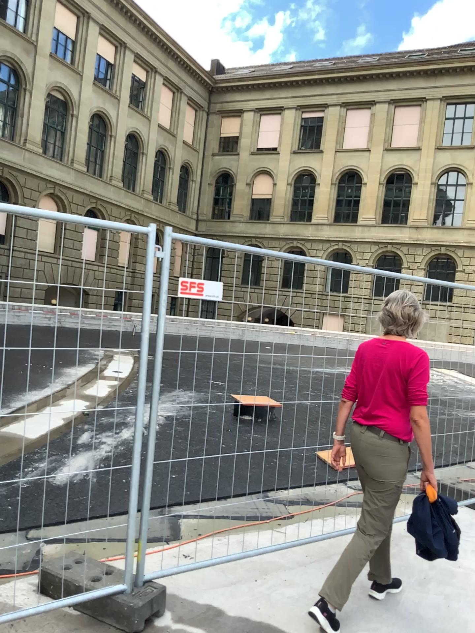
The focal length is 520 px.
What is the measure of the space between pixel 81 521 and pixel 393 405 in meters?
2.23

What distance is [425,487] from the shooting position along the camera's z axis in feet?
8.84

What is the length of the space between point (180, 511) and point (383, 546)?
5.42 feet

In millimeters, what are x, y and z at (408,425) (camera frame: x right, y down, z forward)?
(877, 572, 2707)

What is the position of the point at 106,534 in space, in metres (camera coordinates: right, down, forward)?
(-0.88, 1.46, 3.47)

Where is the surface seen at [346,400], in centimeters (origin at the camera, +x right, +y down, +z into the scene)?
(62, 50, 304)

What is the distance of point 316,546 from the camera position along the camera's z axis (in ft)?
11.5

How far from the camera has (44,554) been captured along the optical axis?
2.90 metres

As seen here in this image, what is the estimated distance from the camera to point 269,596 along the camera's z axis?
2934mm

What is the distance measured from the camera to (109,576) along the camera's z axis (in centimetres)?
276

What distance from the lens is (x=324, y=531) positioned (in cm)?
379

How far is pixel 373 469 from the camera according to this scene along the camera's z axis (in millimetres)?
2734

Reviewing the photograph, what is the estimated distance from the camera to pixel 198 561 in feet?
10.4

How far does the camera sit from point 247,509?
416 cm
